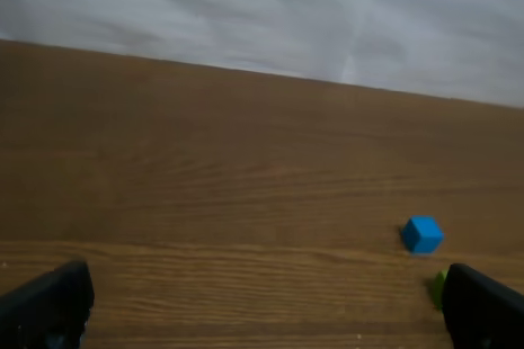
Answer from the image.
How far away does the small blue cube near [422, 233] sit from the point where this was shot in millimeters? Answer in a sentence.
Seen from the camera, the small blue cube near [422, 233] lies at a depth of 361 millimeters.
